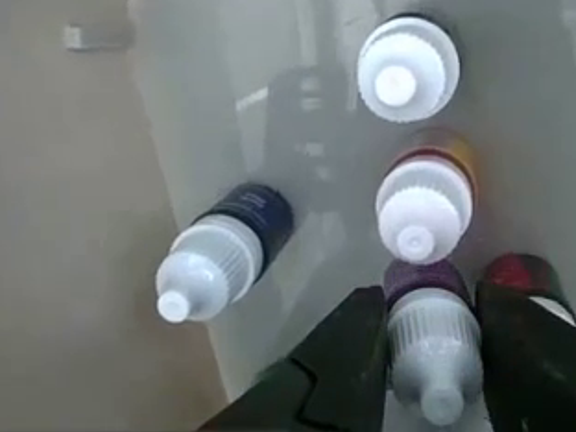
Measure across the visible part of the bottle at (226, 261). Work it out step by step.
Real span ≈ 1.6 cm
Edge pixels: (190, 225), (250, 285)
Span in pixels = sqrt((250 - 190)^2 + (285 - 225)^2) = 85 px
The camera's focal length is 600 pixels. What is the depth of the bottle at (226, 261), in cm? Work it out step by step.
Depth = focal length * real span / span in pixels = 600 * 1.6 / 85 = 11.3 cm
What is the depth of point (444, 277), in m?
0.109
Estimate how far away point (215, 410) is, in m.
0.158
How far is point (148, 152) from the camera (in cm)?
14.4
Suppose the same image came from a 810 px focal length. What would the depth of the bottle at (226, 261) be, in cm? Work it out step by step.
Depth = focal length * real span / span in pixels = 810 * 1.6 / 85 = 15.2 cm
